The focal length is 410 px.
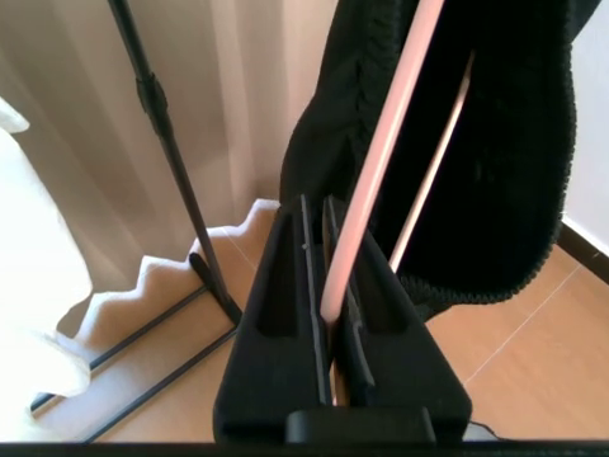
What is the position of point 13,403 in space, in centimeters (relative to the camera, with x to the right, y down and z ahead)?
(-48.1, 28.9, 66.2)

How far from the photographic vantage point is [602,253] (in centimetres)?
128.6

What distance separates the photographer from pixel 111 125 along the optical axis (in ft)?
2.595

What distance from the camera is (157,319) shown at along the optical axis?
120.9 centimetres

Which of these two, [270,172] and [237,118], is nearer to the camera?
[237,118]

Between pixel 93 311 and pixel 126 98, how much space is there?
29.21 inches

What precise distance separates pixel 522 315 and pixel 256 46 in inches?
41.62

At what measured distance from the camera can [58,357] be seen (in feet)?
2.374

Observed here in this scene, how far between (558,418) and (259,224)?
39.92 inches

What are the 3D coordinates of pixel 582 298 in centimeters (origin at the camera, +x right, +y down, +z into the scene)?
(84.6, 21.5, 129.6)

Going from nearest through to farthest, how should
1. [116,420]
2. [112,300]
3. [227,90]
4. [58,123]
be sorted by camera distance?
[58,123] → [227,90] → [116,420] → [112,300]

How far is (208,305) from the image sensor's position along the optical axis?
125.1cm

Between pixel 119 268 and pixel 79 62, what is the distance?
2.069 feet

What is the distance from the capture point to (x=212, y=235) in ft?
4.513

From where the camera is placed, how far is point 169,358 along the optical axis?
3.825ft

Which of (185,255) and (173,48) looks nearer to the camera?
(173,48)

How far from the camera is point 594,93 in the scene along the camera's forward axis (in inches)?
41.81

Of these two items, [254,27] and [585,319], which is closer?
[254,27]

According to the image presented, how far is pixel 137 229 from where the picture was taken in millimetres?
1111

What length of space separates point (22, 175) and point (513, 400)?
1240 millimetres

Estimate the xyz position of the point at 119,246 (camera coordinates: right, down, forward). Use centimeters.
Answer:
(-49.1, 4.9, 108.8)

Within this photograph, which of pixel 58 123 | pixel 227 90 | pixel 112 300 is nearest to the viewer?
pixel 58 123

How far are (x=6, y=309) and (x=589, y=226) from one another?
1494mm
